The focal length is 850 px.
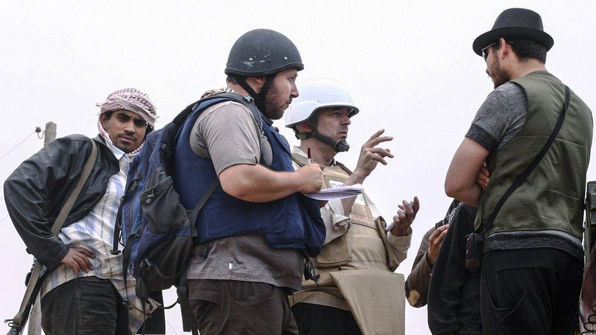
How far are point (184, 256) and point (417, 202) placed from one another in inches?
79.3

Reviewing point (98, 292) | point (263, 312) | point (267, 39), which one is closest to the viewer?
point (263, 312)

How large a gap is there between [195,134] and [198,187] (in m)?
0.25

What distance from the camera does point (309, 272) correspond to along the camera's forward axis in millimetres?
4285

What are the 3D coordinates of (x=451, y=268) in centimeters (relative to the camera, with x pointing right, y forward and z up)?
(84, 464, -55)

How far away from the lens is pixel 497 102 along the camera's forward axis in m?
4.12

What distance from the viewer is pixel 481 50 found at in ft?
15.1

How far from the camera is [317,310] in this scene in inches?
198

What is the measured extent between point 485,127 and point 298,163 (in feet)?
5.57

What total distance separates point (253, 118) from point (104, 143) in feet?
7.07

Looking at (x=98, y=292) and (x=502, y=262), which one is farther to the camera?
(x=98, y=292)

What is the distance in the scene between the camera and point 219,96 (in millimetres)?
4137

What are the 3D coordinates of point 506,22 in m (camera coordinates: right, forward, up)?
(1.09, 4.45, 0.76)

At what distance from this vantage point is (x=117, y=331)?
5.59 meters

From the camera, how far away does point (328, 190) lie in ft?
13.7

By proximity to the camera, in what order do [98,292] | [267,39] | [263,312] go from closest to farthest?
[263,312] < [267,39] < [98,292]

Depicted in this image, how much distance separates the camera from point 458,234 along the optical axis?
15.3 ft

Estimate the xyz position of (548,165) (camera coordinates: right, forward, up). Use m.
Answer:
(1.18, 4.02, 0.01)

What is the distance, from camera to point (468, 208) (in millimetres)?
4656

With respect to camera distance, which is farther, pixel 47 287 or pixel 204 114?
pixel 47 287

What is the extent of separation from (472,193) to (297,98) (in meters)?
2.02

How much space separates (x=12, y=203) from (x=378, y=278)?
7.68 ft

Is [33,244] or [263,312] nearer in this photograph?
[263,312]
